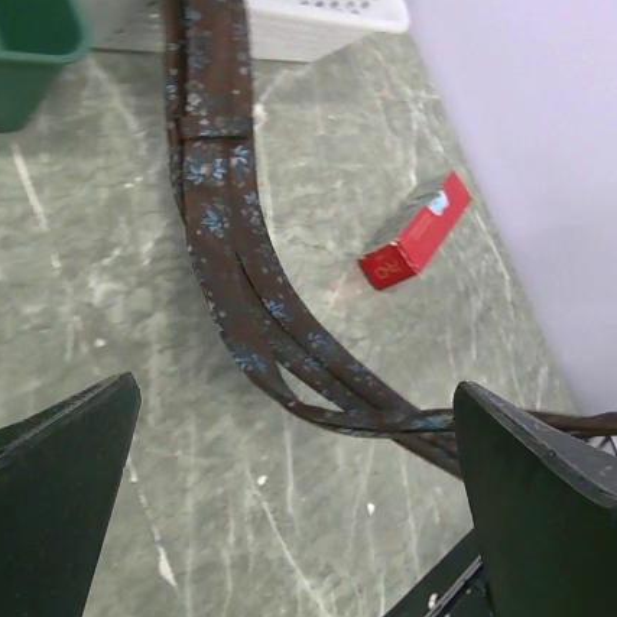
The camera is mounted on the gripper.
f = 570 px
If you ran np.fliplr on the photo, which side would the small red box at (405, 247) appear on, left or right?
left
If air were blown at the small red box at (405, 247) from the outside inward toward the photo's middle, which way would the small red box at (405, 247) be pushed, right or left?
left
